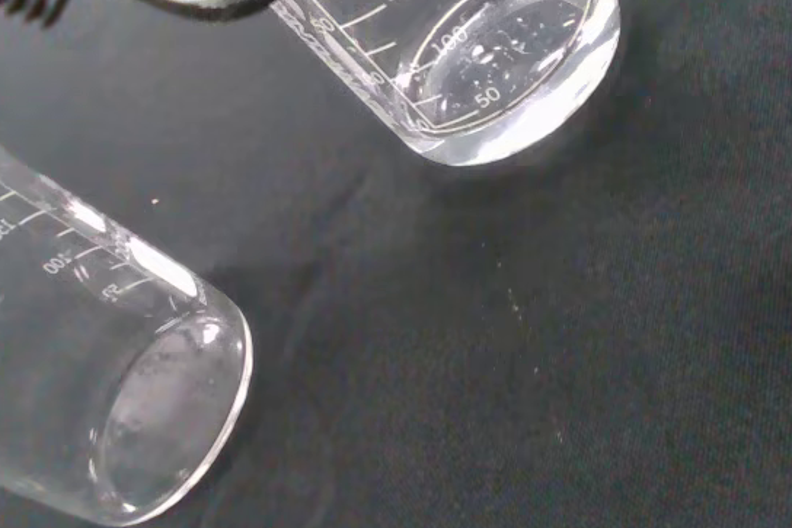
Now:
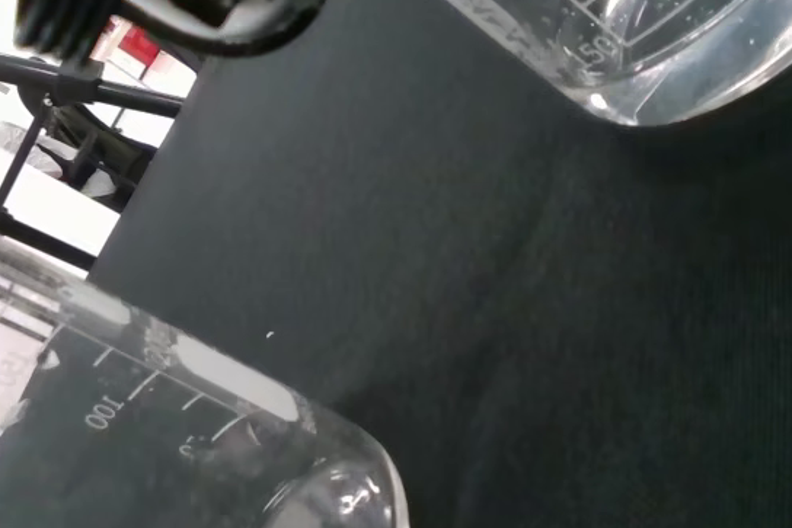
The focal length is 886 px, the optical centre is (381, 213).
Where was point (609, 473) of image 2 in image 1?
[369, 352]
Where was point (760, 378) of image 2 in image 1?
[451, 321]
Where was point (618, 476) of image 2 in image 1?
[373, 354]
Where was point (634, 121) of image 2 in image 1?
[432, 158]
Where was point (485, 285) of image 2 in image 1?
[322, 220]
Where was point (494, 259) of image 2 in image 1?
[331, 204]
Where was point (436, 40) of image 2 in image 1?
out of view
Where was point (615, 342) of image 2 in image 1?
[389, 281]
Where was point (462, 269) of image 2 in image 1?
[309, 203]
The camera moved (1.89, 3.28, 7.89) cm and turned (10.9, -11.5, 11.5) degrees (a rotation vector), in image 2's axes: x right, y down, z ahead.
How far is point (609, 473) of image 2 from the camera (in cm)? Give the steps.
Same point in image 1: (369, 352)
Lens distortion: small
With the camera's turn undone = (369, 352) rotated by (-10.9, 11.5, -11.5) degrees = (600, 518)
Disparity in y = 518 - 473 = 45 px
Pixels from centre = 518 - 213 = 305 px
Depth = (focal length × move down - pixels from centre × move ahead) / disparity = (886 × 3.28 - 305 × 7.89) / 45 = (2906.08 - 2406.45) / 45 = 499.63 / 45 = 11.1 cm
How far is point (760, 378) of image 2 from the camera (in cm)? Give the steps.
Same point in image 1: (451, 321)
Lens distortion: small
With the camera's turn undone = (451, 321) rotated by (-10.9, 11.5, -11.5) degrees = (682, 469)
Disparity in y = 469 - 378 = 91 px
Pixels from centre = 469 - 213 = 256 px
Depth = (focal length × move down - pixels from centre × move ahead) / disparity = (886 × 3.28 - 256 × 7.89) / 91 = (2906.08 - 2019.84) / 91 = 886.24 / 91 = 9.7 cm
